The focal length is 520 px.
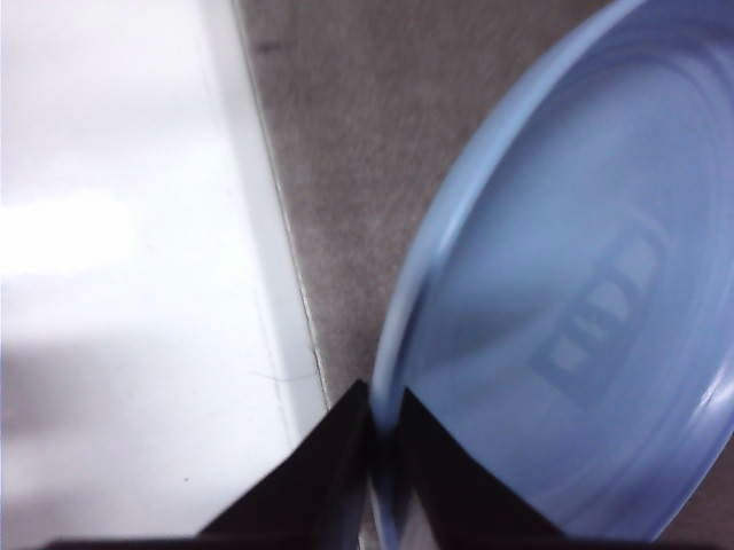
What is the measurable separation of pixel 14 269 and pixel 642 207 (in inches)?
7.96

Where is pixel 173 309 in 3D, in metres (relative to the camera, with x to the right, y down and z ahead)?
(-0.071, 0.013, 0.183)

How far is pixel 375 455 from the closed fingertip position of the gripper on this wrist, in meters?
0.020

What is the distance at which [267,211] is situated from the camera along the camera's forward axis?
0.190 metres

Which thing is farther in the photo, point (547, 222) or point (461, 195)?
point (547, 222)

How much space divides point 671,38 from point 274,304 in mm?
147

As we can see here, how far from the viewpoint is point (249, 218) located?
0.620ft

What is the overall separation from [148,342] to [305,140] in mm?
92

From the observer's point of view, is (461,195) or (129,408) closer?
(461,195)

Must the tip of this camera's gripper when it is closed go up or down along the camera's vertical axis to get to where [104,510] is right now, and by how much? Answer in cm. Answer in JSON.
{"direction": "down", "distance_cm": 5.1}

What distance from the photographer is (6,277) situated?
6.78 inches

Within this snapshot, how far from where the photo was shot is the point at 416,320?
105 mm

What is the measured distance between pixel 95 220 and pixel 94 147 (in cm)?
2.5

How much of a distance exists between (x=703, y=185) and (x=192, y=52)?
0.587ft

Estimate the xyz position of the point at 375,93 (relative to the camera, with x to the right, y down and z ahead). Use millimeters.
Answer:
(0, -70, 200)

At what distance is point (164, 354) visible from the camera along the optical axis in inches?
7.17

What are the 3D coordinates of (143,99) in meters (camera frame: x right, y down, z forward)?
(-0.082, -0.062, 0.184)

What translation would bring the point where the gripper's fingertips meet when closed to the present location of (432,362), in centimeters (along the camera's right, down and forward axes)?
(1.4, -0.6, 1.1)

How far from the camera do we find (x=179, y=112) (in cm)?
18.6

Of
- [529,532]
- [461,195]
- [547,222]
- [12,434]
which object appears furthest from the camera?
[12,434]

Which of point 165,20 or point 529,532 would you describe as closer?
point 529,532

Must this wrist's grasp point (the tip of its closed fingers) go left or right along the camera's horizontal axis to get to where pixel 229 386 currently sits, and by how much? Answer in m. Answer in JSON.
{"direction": "left", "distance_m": 0.054}

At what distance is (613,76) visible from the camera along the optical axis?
0.442ft

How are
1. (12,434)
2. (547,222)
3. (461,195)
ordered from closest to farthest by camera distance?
(461,195) → (547,222) → (12,434)

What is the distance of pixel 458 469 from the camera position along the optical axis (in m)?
0.081

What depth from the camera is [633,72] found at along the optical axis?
13.7cm

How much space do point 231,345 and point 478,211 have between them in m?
0.105
